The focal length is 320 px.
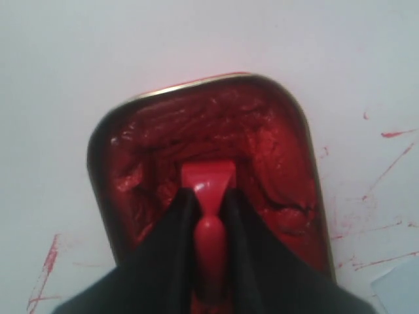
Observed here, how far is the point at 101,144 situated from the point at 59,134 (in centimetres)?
2.7

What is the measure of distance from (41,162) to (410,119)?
15.8 cm

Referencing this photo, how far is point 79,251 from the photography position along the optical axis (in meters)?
0.143

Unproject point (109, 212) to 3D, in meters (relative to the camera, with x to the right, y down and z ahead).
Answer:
(-0.038, 0.027, 0.124)

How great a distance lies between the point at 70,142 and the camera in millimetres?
136

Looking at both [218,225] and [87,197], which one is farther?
[87,197]

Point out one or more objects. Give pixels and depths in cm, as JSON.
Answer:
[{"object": "open tin", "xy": [268, 150], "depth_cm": 12.2}, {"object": "red stamp", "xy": [208, 178], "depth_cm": 11.5}]

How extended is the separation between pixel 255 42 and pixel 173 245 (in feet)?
0.291

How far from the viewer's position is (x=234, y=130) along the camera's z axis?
12.3 centimetres

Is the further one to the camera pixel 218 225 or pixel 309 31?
pixel 309 31

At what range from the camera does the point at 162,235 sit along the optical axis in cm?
8.7

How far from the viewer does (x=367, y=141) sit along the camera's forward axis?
0.462ft

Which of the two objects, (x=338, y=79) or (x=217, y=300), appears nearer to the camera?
(x=217, y=300)

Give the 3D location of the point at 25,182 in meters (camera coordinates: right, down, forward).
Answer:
(-0.078, 0.017, 0.138)

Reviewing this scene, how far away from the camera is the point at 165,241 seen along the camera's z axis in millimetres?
84

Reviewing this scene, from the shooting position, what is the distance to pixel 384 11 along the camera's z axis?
132 millimetres

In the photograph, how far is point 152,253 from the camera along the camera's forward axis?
0.258ft

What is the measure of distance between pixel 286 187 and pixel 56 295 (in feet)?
0.371
